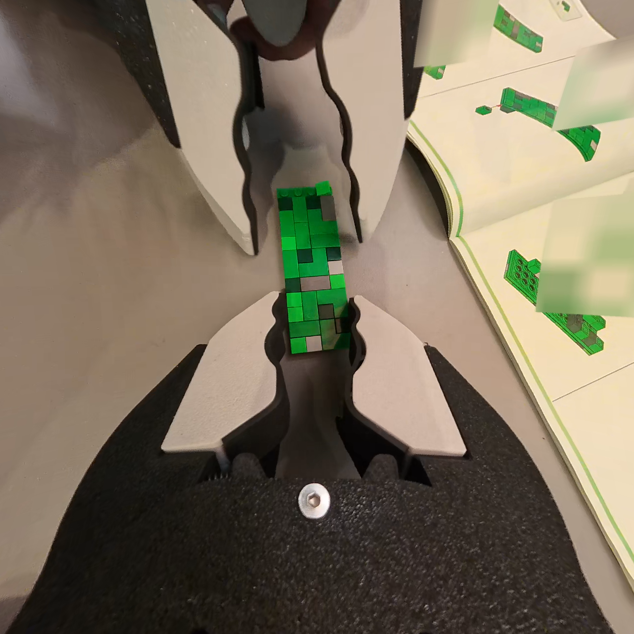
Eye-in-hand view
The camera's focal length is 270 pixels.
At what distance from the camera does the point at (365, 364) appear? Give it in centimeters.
Approximately 8.5 centimeters.

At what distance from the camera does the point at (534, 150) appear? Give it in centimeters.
Approximately 15.2 centimeters.

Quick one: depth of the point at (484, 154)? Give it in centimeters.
Approximately 15.2 centimeters.

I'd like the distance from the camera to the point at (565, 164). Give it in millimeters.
Approximately 151 millimeters.

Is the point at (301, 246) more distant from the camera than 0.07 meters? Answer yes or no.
Yes.

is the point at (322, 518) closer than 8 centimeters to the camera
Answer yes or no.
Yes.

